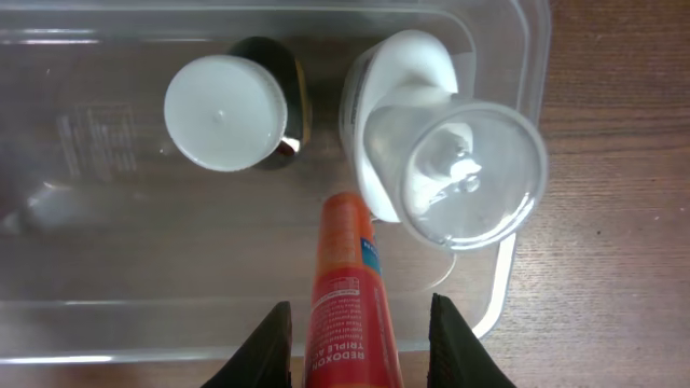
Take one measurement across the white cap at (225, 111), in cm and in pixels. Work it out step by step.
Actual span ≈ 2.9 cm
Endpoints: (225, 55), (225, 170)
Apparent span = 170 − 55 = 115 px
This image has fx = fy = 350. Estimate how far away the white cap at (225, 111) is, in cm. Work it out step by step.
Depth = focal length × actual span ÷ apparent span = 350 × 2.9 ÷ 115 = 8.8 cm
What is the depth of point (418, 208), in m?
0.068
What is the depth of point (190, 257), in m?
0.230
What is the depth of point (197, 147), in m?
0.093
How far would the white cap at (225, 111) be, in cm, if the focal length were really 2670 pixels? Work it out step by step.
Depth = focal length × actual span ÷ apparent span = 2670 × 2.9 ÷ 115 = 67.3 cm
